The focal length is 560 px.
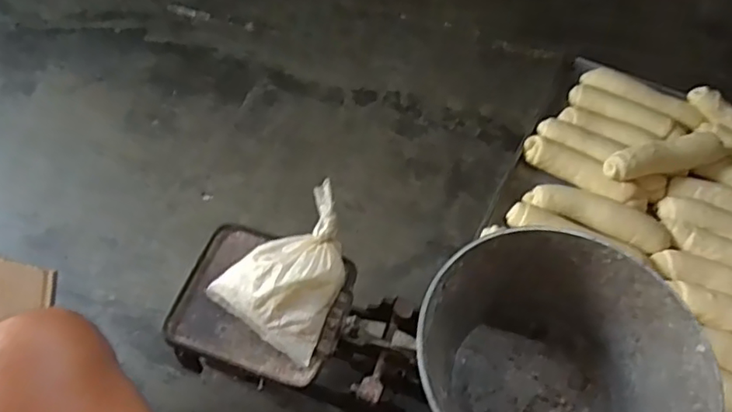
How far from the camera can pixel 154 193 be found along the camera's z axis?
887 mm

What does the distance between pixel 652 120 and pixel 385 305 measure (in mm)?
623

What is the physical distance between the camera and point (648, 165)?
871 millimetres

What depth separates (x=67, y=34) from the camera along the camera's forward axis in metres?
1.101

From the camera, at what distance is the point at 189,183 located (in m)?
0.902

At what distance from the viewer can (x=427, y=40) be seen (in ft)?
3.687

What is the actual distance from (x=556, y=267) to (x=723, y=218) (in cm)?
45.3

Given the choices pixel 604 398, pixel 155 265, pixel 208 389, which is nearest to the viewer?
pixel 604 398

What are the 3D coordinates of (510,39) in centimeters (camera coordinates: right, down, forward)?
(28.7, -33.0, 111.5)

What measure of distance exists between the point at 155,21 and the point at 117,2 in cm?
9.7

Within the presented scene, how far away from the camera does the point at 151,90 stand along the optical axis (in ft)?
3.307

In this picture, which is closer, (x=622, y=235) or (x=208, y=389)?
(x=208, y=389)

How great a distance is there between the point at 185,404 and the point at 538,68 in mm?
838

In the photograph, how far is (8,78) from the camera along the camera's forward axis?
1032 mm

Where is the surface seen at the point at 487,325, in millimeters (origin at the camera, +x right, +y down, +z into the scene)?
(128, 125, 591)

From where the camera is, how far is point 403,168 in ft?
3.058

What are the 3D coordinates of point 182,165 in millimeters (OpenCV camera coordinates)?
(-300, -67, 918)

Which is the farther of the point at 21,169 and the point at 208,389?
the point at 21,169

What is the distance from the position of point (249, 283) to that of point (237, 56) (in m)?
0.615

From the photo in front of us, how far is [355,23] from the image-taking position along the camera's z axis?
3.764ft

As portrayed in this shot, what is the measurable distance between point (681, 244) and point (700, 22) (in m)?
0.623

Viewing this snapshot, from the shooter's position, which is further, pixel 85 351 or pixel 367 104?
pixel 367 104

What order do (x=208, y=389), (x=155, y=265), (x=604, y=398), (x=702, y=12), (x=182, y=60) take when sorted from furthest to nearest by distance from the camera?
(x=702, y=12) → (x=182, y=60) → (x=155, y=265) → (x=208, y=389) → (x=604, y=398)
